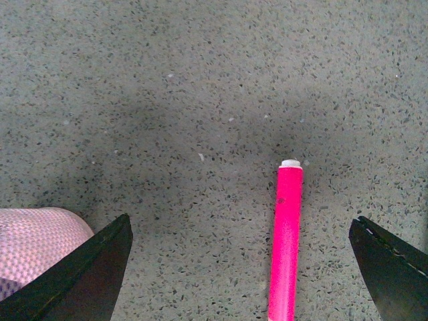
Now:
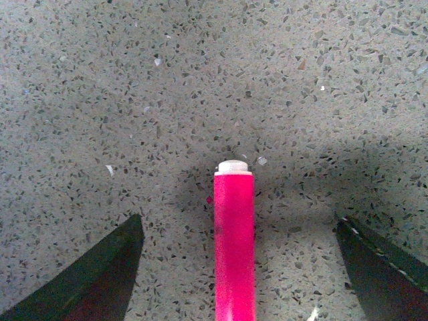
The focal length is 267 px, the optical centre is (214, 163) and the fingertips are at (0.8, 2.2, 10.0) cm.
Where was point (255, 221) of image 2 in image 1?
[300, 201]
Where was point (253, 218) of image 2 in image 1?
[300, 197]
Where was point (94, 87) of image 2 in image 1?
[193, 99]
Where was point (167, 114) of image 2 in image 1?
[246, 125]
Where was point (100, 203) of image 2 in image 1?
[192, 179]
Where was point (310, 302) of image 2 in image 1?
[329, 252]
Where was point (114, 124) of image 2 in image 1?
[207, 126]
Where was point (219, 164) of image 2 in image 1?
[282, 161]
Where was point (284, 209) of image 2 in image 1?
[318, 194]
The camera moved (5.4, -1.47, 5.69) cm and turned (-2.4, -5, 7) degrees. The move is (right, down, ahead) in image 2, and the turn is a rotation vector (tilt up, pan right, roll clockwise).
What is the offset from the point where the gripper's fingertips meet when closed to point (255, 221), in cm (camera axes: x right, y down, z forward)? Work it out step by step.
Match in image 1: (300, 201)
Lens distortion: small
Without the rotation = (300, 201) rotated by (2.4, 5, -7) degrees = (330, 178)
Disparity in x = 330 − 255 = 75 px
Pixels from centre = 330 − 214 = 116 px
Depth = (focal length × move right − pixels from centre × move ahead) / disparity = (267 × 5.4 − 116 × 5.69) / 75 = (1441.8 − 660.04) / 75 = 781.76 / 75 = 10.4 cm
Right of the camera = (x − centre x) × depth / focal length = (255 − 214) × 10.4 / 267 = 1.6 cm
Down from the camera = (y − centre y) × depth / focal length = (221 − 163) × 10.4 / 267 = 2.3 cm
Offset = (right, down, depth) − fingertips = (1.6, 2.3, 10.4) − (0.8, 2.2, 10.0) = (0.8, 0.1, 0.4) cm
Would closing now pinch that exact spot? yes
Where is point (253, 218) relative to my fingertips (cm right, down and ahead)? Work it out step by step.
Match in image 1: (300, 197)
Lens distortion: small
Without the rotation = (300, 197) rotated by (2.4, 5, -7) degrees = (329, 174)
Disparity in x = 329 − 253 = 76 px
Pixels from centre = 329 − 214 = 115 px
Depth = (focal length × move right − pixels from centre × move ahead) / disparity = (267 × 5.4 − 115 × 5.69) / 76 = (1441.8 − 654.35) / 76 = 787.45 / 76 = 10.4 cm
Right of the camera = (x − centre x) × depth / focal length = (253 − 214) × 10.4 / 267 = 1.5 cm
Down from the camera = (y − centre y) × depth / focal length = (218 − 163) × 10.4 / 267 = 2.1 cm
Offset = (right, down, depth) − fingertips = (1.5, 2.1, 10.4) − (0.8, 2.2, 10.0) = (0.7, -0.1, 0.4) cm
Would closing now pinch that exact spot? yes
